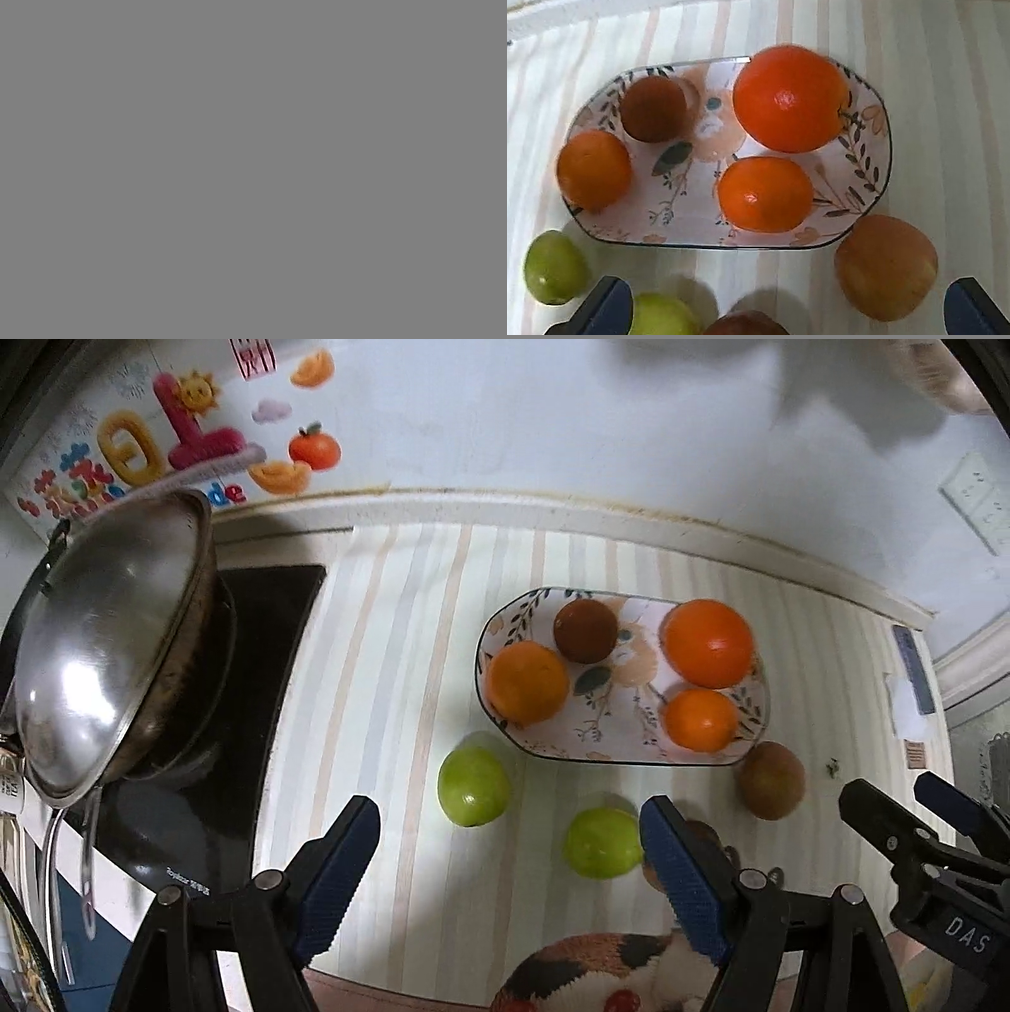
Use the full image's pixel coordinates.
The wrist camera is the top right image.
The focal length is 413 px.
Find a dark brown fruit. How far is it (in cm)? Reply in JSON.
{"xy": [653, 108], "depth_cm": 30.0}
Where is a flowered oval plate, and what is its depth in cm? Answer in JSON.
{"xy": [690, 181], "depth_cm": 32.2}
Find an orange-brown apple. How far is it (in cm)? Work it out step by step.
Position in the image: (886, 266)
Endpoints: (854, 307), (915, 227)
Size in the image = √((915 - 854)² + (307 - 227)²) = 101 px
Physical size ≈ 6.2 cm
Depth = focal length · physical size / size in the image = 413 · 6.2 / 101 = 25.4 cm
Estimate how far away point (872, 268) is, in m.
0.233
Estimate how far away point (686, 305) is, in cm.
29.4
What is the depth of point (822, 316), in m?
0.280
